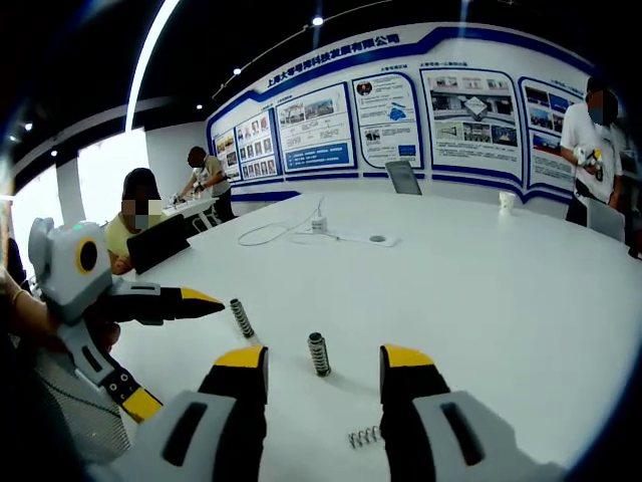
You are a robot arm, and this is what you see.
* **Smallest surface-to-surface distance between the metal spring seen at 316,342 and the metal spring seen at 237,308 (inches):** 4.2 inches
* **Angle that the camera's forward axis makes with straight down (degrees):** 68 degrees
